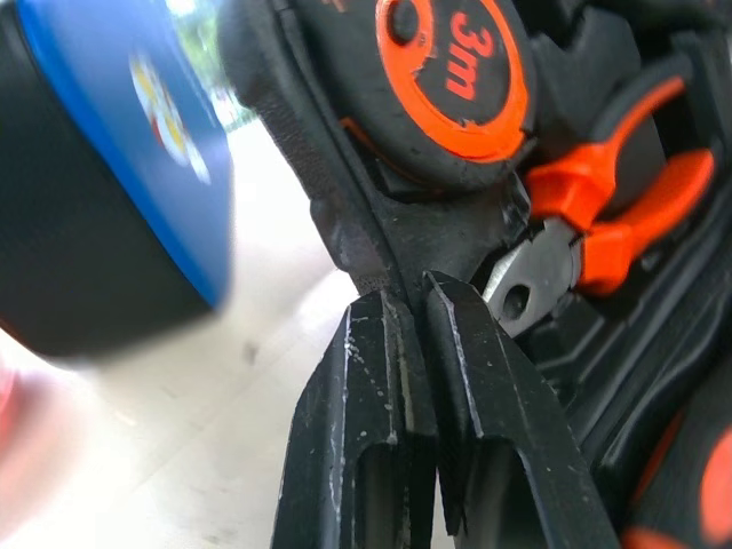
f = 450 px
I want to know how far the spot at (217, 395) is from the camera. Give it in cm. The depth is 21.8 cm.
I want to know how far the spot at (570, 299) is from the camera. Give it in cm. The depth is 11.9 cm.
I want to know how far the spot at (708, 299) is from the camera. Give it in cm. The depth is 12.9 cm.
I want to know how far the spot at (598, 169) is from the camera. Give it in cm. The depth is 11.5 cm.
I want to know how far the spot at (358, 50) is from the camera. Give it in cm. The depth is 8.4 cm.
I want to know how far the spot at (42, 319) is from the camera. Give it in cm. The depth is 21.5 cm.
